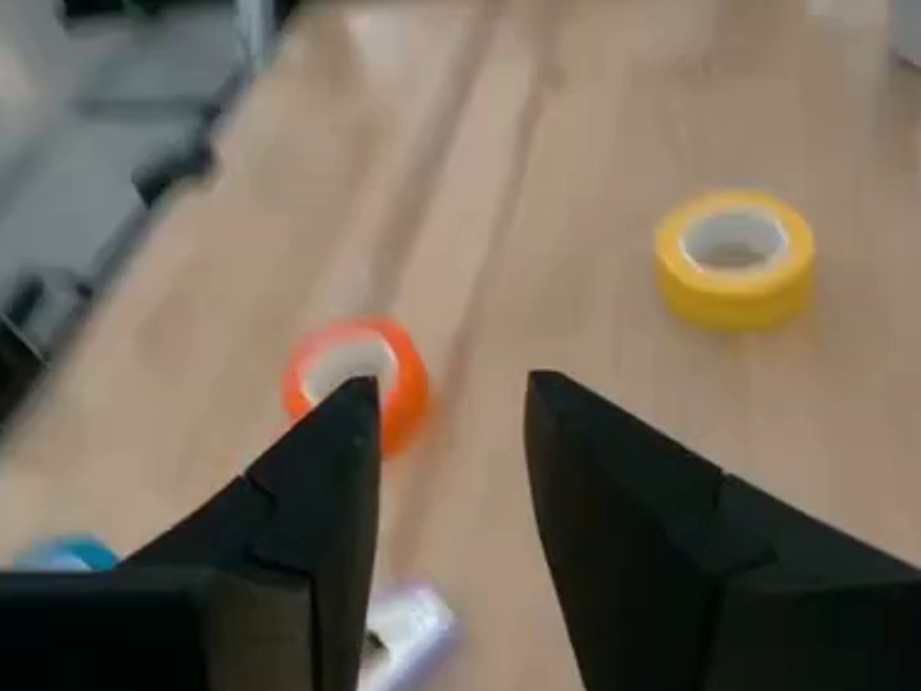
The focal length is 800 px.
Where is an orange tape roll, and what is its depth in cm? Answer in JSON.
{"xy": [360, 347], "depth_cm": 35.8}
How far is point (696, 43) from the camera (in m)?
0.483
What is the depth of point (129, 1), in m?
0.758
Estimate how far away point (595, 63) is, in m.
0.499
